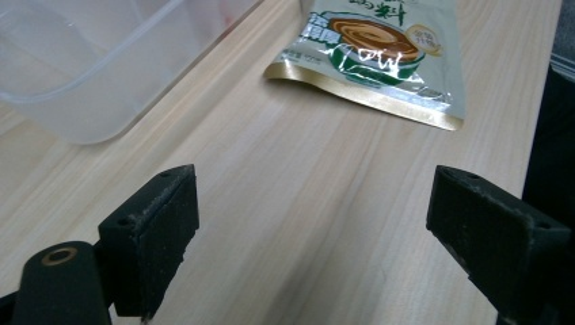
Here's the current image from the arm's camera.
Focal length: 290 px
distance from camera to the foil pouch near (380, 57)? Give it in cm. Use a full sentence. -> The foil pouch near (380, 57) sits 17.6 centimetres from the camera.
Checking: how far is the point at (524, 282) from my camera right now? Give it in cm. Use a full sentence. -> The point at (524, 282) lies at roughly 6.4 centimetres from the camera.
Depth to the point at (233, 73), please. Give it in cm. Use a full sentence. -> The distance from the camera to the point at (233, 73) is 18.5 centimetres.
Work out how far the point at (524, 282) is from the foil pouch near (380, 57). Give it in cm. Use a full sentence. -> The Euclidean distance from the point at (524, 282) to the foil pouch near (380, 57) measures 14.3 centimetres.
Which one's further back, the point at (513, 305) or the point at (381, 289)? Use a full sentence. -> Ranking the point at (513, 305) and the point at (381, 289) by depth, the farther comes out as the point at (381, 289).
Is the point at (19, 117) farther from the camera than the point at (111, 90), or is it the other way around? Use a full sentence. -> Seen from the camera, of the point at (19, 117) and the point at (111, 90) the further one is the point at (19, 117).
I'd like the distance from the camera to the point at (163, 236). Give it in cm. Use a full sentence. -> The estimated depth of the point at (163, 236) from the camera is 7.2 centimetres.
